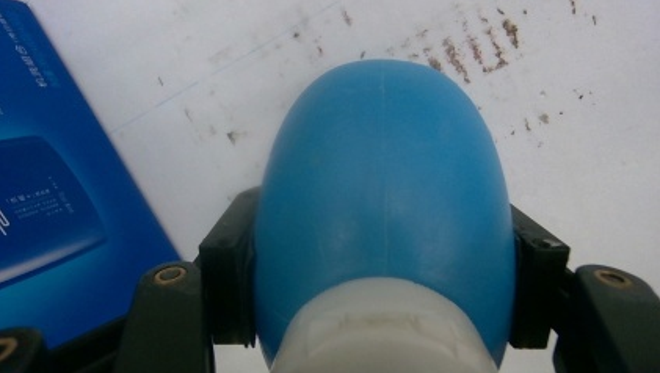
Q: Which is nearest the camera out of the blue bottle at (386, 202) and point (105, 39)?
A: For the blue bottle at (386, 202) versus point (105, 39), closer to the camera is the blue bottle at (386, 202).
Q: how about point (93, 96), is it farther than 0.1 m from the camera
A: Yes.
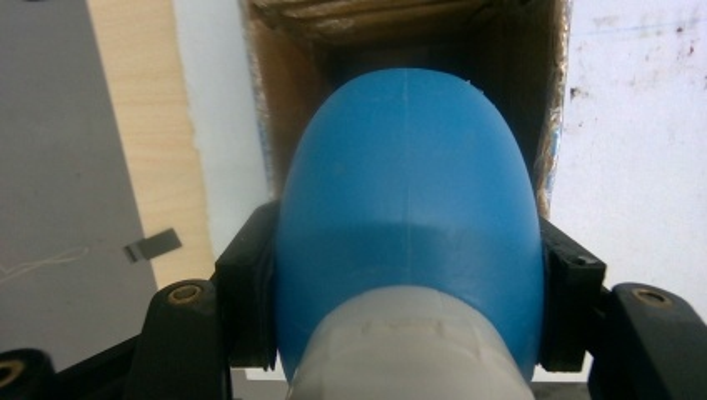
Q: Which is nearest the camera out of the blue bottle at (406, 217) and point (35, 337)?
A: For the blue bottle at (406, 217) versus point (35, 337), closer to the camera is the blue bottle at (406, 217).
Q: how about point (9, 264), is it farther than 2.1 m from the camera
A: No.
